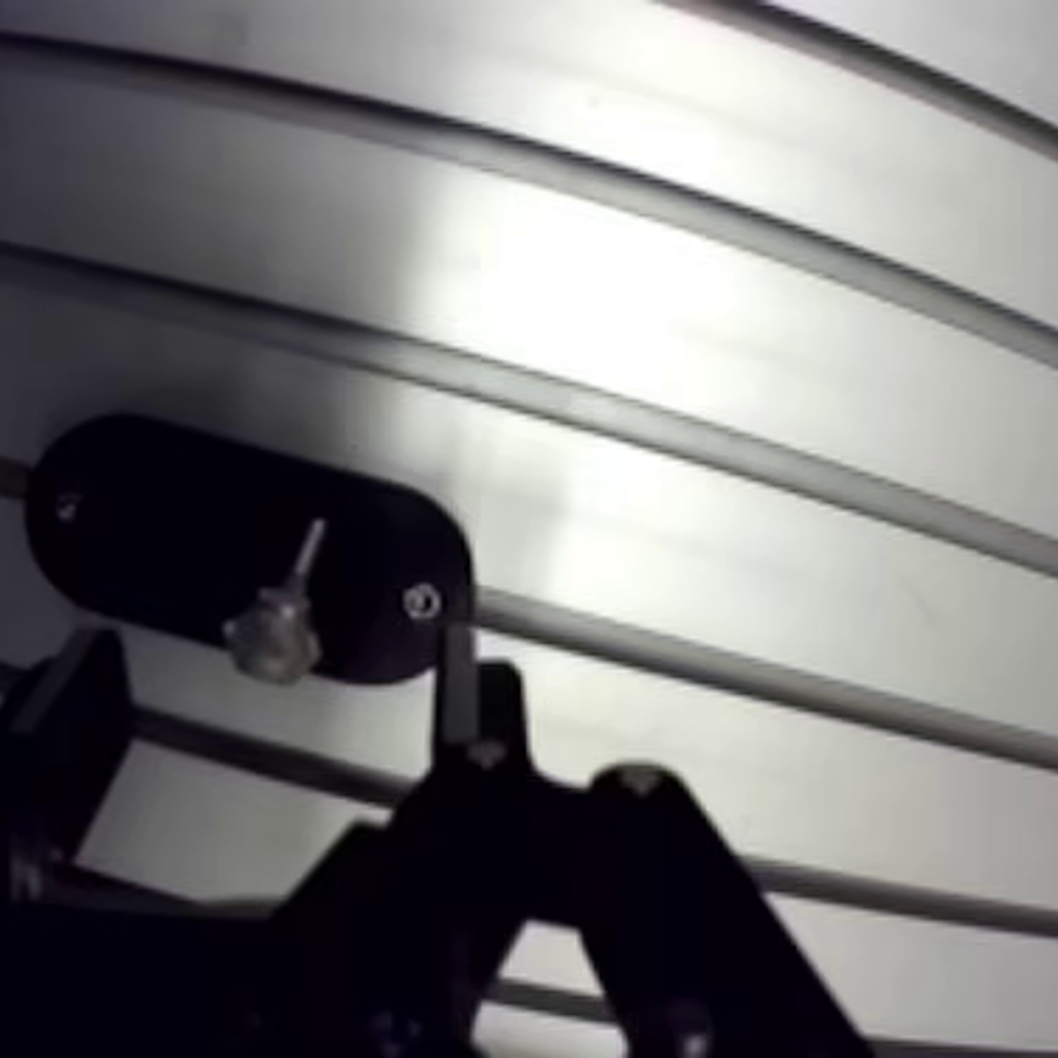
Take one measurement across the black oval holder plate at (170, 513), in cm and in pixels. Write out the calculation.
Real span ≈ 10.3 cm
Opposite edges: (29, 492), (470, 609)
Span in the image = sqrt((470 - 29)^2 + (609 - 492)^2) = 456 px
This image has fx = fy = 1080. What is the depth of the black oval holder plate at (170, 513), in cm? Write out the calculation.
Depth = focal length * real span / span in the image = 1080 * 10.3 / 456 = 24.4 cm
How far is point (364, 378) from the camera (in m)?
0.235
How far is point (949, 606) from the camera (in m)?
0.248
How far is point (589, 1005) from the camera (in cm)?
27.1
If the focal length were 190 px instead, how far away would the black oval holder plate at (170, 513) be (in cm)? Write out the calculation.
Depth = focal length * real span / span in the image = 190 * 10.3 / 456 = 4.3 cm
